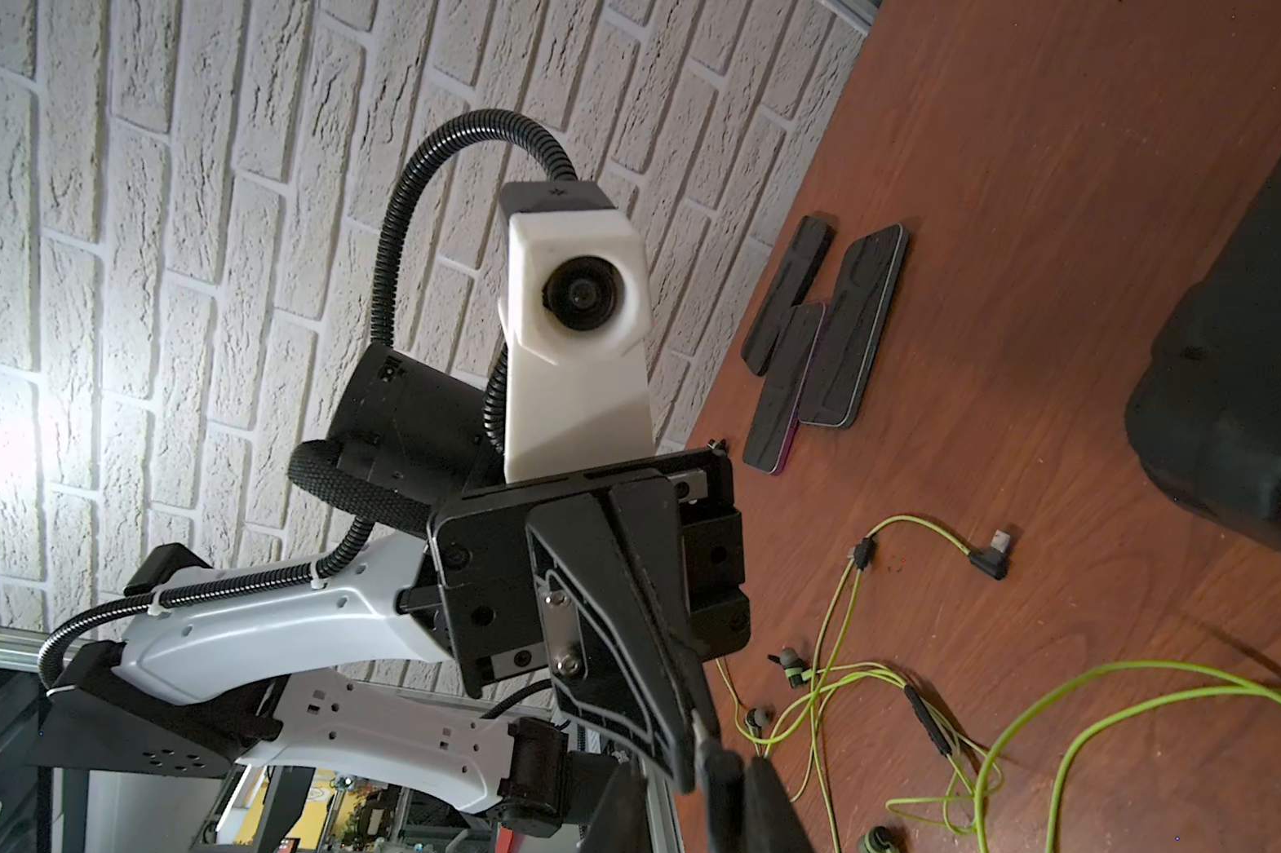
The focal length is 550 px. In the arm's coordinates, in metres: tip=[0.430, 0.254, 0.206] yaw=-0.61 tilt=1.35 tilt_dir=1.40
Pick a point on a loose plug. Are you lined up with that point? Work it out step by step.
Loose plug: at (995, 559)
Where the gripper would land if lowered straight down: (716, 795)
Offset right in the image ≈ -0.049 m (measured in the arm's xy plane; from this camera angle, the point appears right of the landing spot)
Offset up in the image ≈ 0.112 m
Image right, in the arm's axes = (cos(yaw), sin(yaw)) = (cos(-0.61), sin(-0.61)) = (0.820, -0.573)
Image up, in the arm's axes = (-sin(yaw), cos(yaw)) = (0.573, 0.820)
Move = offset right × image right + offset up × image up = -0.049 × (0.820, -0.573) + 0.112 × (0.573, 0.820) = (0.024, 0.120) m
Goal = tip + move = (0.430, 0.254) + (0.024, 0.120) = (0.454, 0.374) m
Length of the move = √(0.024² + 0.120²) = 0.122 m
Lined up (within 0.02 m)? 0.122 ≥ 0.02, so no
